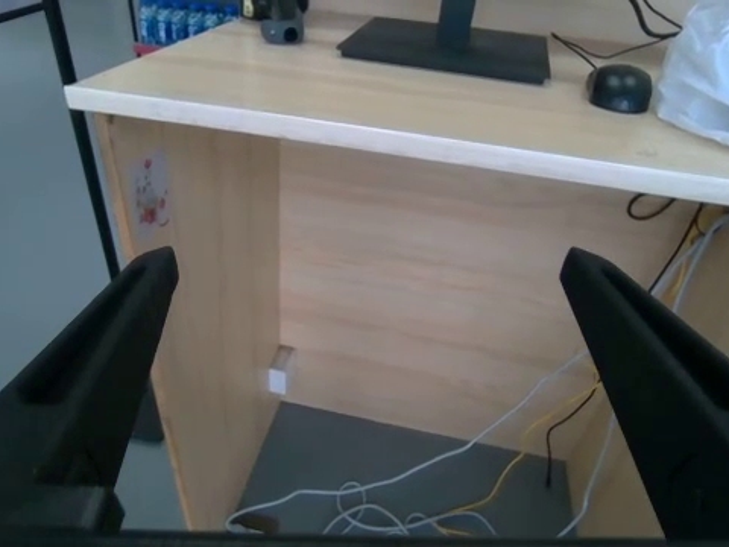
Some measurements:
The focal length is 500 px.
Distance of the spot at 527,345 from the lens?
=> Its depth is about 1.030 metres.
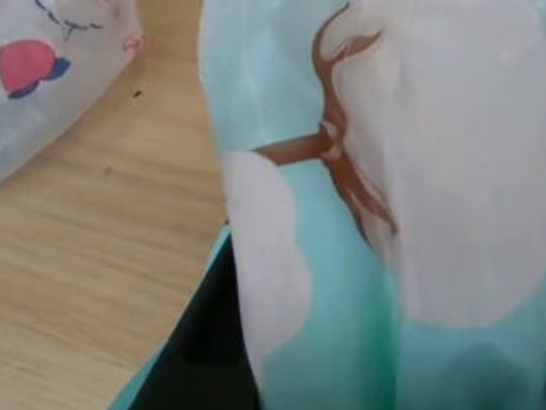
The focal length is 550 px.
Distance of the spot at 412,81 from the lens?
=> Its depth is about 0.067 metres.
